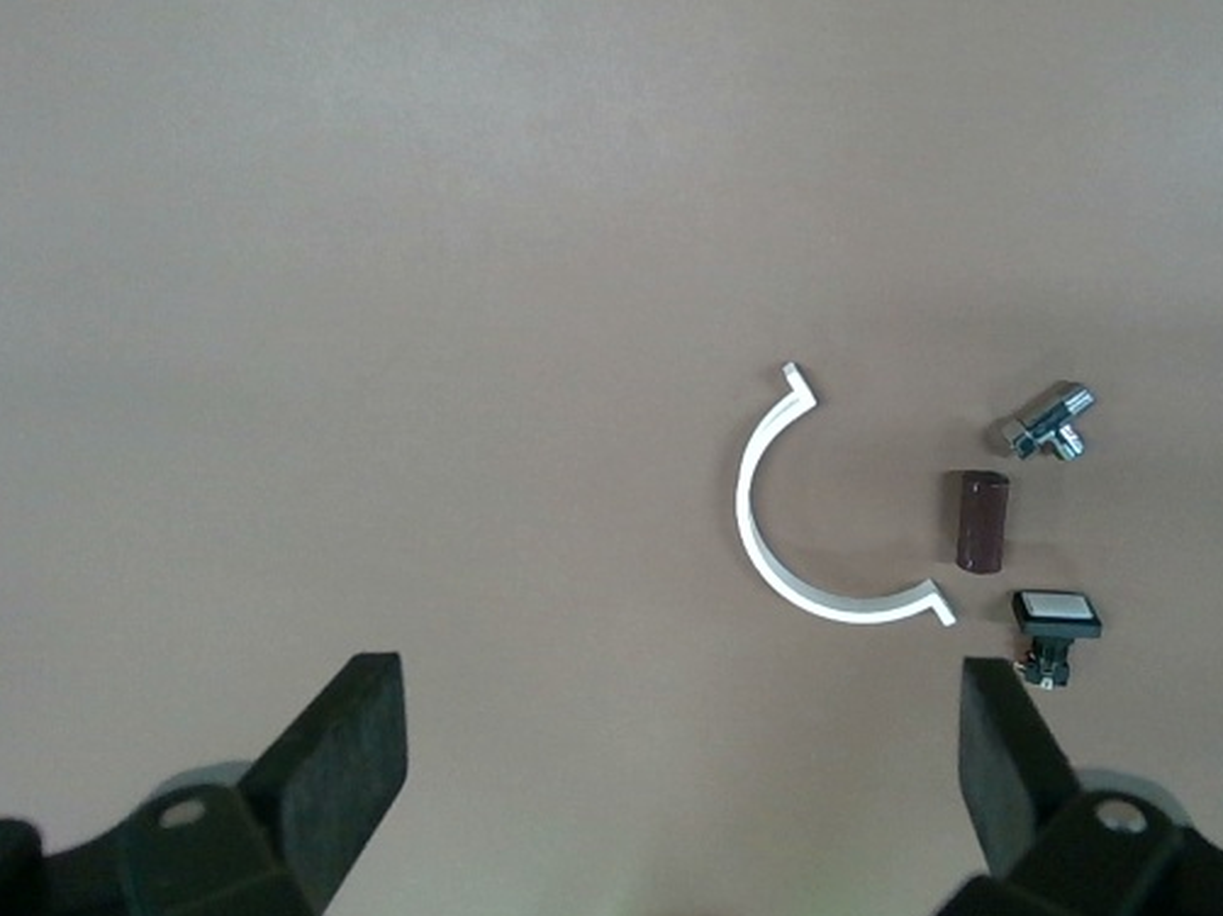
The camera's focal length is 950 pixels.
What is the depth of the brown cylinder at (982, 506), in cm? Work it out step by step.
Actual span ≈ 6.5 cm
Endpoints: (976, 571), (986, 471)
Span in pixels = √((986 − 976)² + (571 − 471)²) = 100 px
Distance = focal length × actual span ÷ span in pixels = 950 × 6.5 ÷ 100 = 61.8 cm
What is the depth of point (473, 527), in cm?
64.1
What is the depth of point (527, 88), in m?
0.59
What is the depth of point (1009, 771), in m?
0.12
